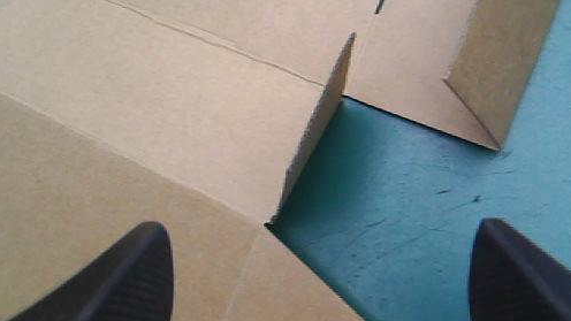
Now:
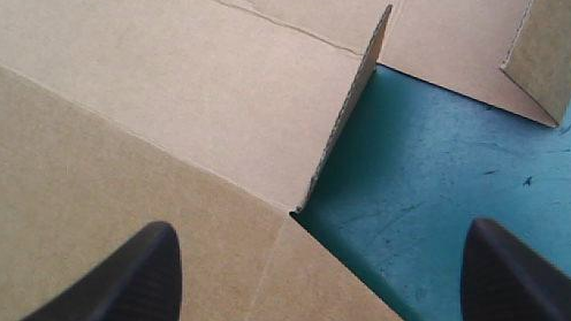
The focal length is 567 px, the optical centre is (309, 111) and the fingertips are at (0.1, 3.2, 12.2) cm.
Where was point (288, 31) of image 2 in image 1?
[265, 67]
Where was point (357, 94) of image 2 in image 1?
[324, 117]
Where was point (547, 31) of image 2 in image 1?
[482, 56]
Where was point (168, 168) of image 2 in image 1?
[152, 185]
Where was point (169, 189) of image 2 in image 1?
[152, 204]
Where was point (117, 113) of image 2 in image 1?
[106, 135]
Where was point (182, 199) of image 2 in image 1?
[164, 213]
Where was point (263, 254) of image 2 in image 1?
[238, 264]
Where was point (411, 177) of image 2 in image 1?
[374, 196]
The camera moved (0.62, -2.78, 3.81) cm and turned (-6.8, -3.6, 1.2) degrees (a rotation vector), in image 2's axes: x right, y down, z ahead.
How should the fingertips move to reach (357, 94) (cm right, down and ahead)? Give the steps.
In image 1: (324, 117)
Lens distortion: small
With the camera's turn undone = (324, 117) rotated by (6.8, 3.6, -1.2) degrees = (359, 49)
Parallax in y = 49 - 94 = -45 px
Pixels from centre = 49 - 111 = -62 px
Depth = (focal length * move down - pixels from centre * move ahead) / parallax = (567 * (-2.78) - (-62) * 3.81) / (-45) = (-1576.26 - (-236.22)) / (-45) = -1340.04 / (-45) = 29.8 cm
Right of the camera = (x - centre x) * depth / focal length = (357 - 309) * 29.8 / 567 = 2.5 cm
Down from the camera = (y - centre y) * depth / focal length = (94 - 111) * 29.8 / 567 = -0.9 cm
From the fingertips = (right, down, depth) - fingertips = (2.5, -0.9, 29.8) - (0.1, 3.2, 12.2) = (2.4, -4.1, 17.6) cm
Is that point where the fingertips would close? no
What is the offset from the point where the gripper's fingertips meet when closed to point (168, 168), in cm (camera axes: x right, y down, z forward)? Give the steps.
In image 1: (152, 185)
Lens distortion: small
With the camera's turn undone = (152, 185) rotated by (6.8, 3.6, -1.2) degrees = (192, 119)
Parallax in y = 119 - 168 = -49 px
Pixels from centre = 119 - 111 = 8 px
Depth = (focal length * move down - pixels from centre * move ahead) / parallax = (567 * (-2.78) - 8 * 3.81) / (-49) = (-1576.26 - 30.48) / (-49) = -1606.74 / (-49) = 32.8 cm
Right of the camera = (x - centre x) * depth / focal length = (168 - 309) * 32.8 / 567 = -8.2 cm
Down from the camera = (y - centre y) * depth / focal length = (168 - 111) * 32.8 / 567 = 3.3 cm
From the fingertips = (right, down, depth) - fingertips = (-8.2, 3.3, 32.8) - (0.1, 3.2, 12.2) = (-8.3, 0.1, 20.6) cm
Is that point where the fingertips would close? no
